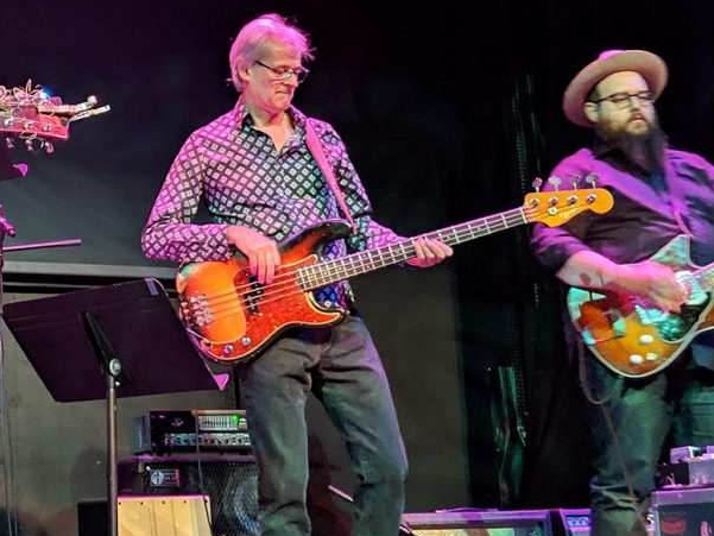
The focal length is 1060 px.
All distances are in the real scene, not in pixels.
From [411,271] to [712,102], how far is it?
6.68 ft

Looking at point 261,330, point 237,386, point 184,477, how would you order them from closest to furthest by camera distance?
point 261,330 → point 184,477 → point 237,386

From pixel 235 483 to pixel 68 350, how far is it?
1.27 metres

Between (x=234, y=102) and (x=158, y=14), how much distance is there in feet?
2.09

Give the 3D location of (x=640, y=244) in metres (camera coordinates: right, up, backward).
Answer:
(1.00, 0.08, -3.74)

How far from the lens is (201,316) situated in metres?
3.48

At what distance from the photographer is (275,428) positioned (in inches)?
129

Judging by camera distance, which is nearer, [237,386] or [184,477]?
[184,477]

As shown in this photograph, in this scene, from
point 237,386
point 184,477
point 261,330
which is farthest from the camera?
point 237,386

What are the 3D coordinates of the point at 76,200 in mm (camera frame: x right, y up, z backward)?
(-1463, 353, -5507)

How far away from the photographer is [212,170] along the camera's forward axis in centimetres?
361

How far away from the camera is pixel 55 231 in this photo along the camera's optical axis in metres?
5.42

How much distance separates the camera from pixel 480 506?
5964 millimetres

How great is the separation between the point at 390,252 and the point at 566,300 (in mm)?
731

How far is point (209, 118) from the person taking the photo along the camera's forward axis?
585 cm

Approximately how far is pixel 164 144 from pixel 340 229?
2.54 meters

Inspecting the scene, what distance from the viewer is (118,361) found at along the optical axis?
3.33 metres

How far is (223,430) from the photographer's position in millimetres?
4457

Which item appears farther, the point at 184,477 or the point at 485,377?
the point at 485,377

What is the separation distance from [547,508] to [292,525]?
2723 millimetres

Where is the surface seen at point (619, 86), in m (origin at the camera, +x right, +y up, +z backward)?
(0.97, 0.67, -3.95)

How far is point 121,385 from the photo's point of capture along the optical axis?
3393mm

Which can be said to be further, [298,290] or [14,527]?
[14,527]
